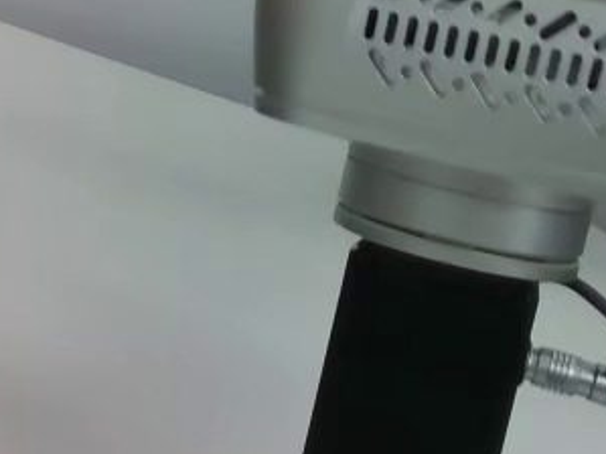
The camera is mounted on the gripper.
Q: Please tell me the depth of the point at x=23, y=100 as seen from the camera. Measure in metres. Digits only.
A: 0.71
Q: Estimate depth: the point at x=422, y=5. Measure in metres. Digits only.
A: 0.23
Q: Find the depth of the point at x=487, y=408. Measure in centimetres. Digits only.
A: 27
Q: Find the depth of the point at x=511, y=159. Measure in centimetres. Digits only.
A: 23
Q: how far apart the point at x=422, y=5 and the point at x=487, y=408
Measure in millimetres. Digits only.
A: 93
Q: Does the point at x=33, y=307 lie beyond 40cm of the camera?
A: yep
